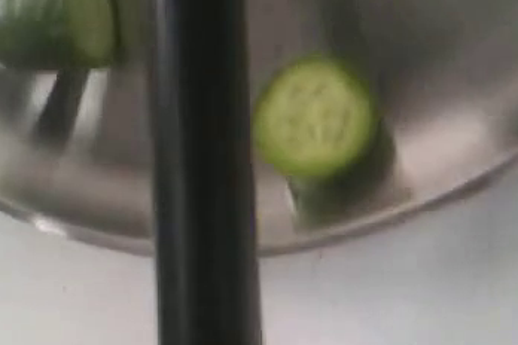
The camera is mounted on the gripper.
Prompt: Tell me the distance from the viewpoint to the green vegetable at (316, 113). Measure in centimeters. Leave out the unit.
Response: 15.7

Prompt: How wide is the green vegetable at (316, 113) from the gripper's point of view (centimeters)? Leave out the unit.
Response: 2.6

